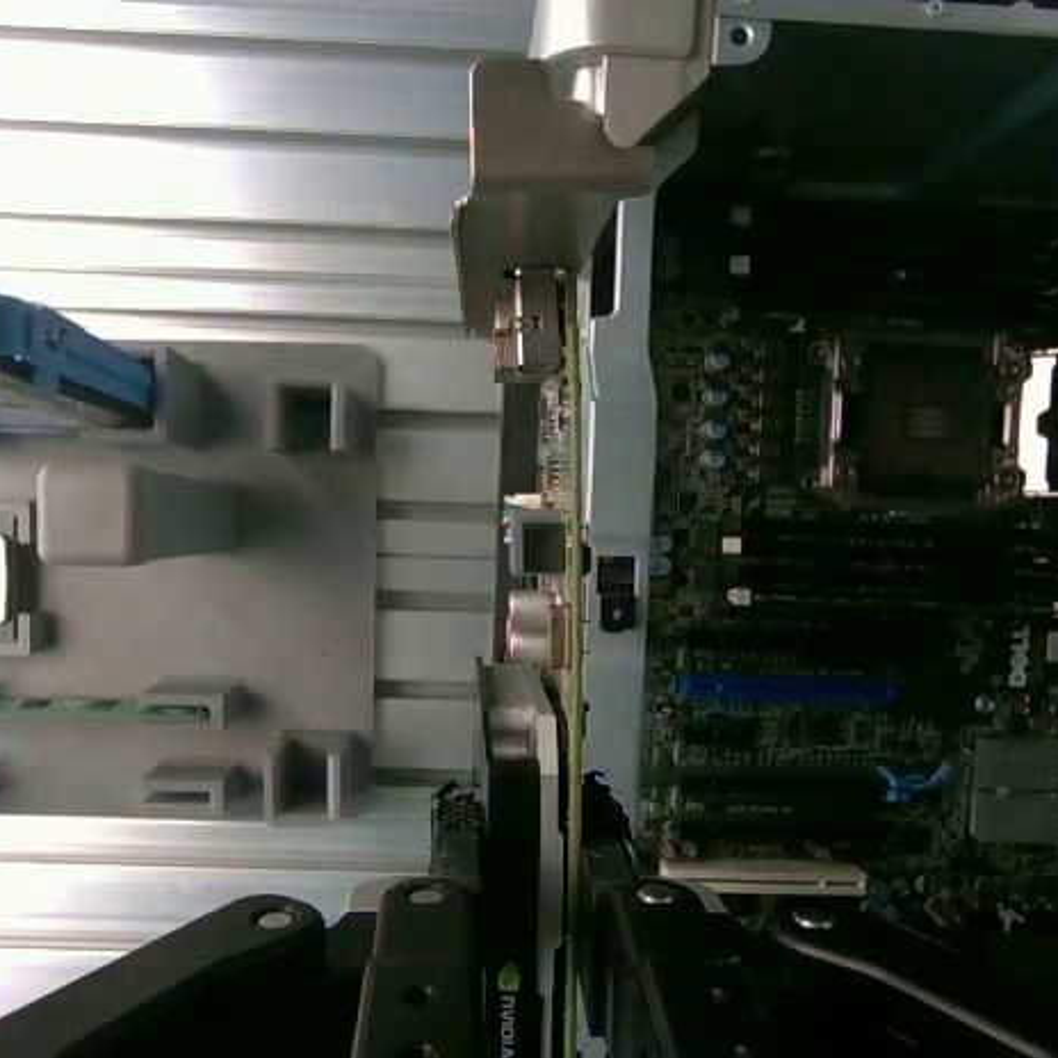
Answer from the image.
Question: Of the two upright gridlines in a rule-of-thirds overlay, which one, right or left, is closer to the motherboard at x=933, y=603?
Answer: right

Question: Does the left side of the frame lie nearer to the CPU socket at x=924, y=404 than the right side does?
Answer: no

Question: If you guide a person sharing the camera's view toward the motherboard at x=933, y=603 by clock directions, with 12 straight ahead, is it closer to 3 o'clock or 9 o'clock?
Answer: 3 o'clock

